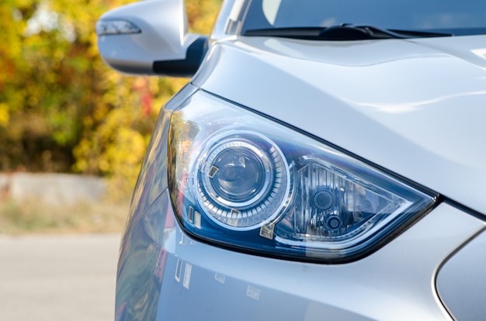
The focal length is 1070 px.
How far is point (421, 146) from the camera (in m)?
1.75
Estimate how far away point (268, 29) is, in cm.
253.8
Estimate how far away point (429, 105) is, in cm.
182.6
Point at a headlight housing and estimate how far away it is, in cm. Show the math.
Position in the image: (278, 188)
Opposite edges: (168, 153), (404, 227)
Size in pixels = √((404 - 168)² + (227 - 153)²) = 247 px
Actual size ≈ 41.7 cm
Depth = focal length × actual size / size in pixels = 1070 × 41.7 / 247 = 180.6 cm
